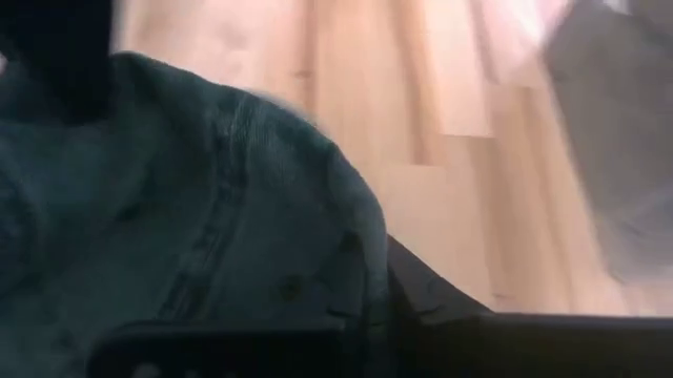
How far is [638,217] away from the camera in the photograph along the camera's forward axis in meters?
0.22

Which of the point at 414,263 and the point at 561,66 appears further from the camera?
the point at 561,66

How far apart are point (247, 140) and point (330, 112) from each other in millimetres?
113

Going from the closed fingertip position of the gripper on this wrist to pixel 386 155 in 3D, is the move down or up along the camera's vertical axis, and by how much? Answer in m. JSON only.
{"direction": "up", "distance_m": 0.043}

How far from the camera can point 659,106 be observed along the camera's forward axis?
0.681 ft

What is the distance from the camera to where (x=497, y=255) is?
215mm

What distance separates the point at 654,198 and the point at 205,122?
0.26 m

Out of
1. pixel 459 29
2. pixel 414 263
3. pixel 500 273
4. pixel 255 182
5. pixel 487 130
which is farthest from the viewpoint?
pixel 459 29

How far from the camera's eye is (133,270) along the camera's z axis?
0.498 feet

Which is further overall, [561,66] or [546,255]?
[561,66]

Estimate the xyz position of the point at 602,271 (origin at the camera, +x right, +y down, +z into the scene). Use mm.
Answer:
(172, 52, 217)

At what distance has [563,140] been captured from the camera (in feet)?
0.84

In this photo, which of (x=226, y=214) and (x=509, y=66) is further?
(x=509, y=66)

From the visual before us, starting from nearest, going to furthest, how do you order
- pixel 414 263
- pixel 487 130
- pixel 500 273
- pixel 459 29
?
pixel 414 263
pixel 500 273
pixel 487 130
pixel 459 29

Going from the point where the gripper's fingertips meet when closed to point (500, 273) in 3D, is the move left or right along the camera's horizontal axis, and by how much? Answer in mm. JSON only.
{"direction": "right", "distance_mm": 92}

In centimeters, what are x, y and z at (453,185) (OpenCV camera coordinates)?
(8.1, -0.4, 23.3)

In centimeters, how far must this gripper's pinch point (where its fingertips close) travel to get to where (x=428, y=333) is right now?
5.3

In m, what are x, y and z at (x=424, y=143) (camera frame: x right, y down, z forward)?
(0.064, -0.034, 0.244)

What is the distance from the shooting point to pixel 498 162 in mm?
244

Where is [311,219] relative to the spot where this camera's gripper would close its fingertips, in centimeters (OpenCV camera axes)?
(-1.9, -0.7, 2.2)

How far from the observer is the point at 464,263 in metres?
0.21

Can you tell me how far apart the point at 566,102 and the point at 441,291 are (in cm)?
27.6

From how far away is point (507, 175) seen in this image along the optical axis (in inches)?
9.43

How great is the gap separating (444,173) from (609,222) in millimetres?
118

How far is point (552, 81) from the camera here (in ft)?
0.92

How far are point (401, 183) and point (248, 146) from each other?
118 mm

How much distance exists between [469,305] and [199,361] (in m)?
0.05
